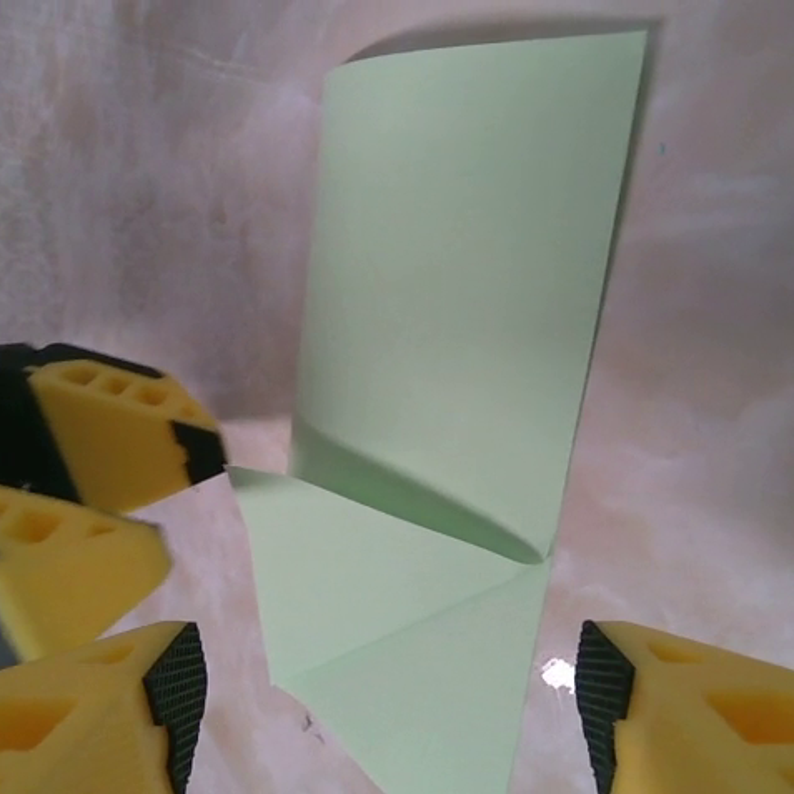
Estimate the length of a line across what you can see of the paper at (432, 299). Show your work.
Real size: about 19.9 cm
Opposite edges: (348, 745), (480, 45)
Size in the image = sqrt((480 - 348)^2 + (745 - 45)^2) = 712 px
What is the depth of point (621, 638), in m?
0.082
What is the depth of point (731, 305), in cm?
11.0
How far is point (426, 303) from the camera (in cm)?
16.5
